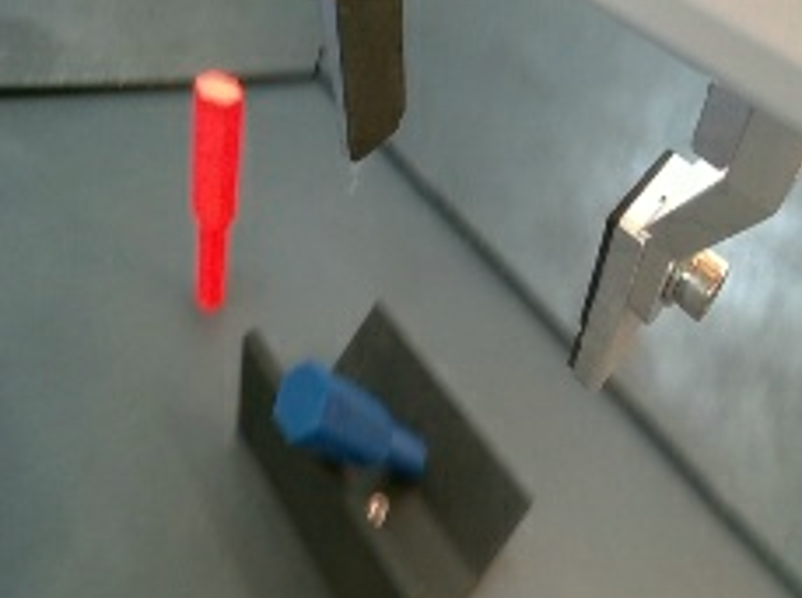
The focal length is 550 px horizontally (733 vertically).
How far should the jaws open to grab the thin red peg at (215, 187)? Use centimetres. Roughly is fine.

2

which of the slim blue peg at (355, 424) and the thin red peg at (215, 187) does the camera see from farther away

thin red peg

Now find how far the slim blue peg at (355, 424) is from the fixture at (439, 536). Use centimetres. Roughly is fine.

8

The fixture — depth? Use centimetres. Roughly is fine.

27

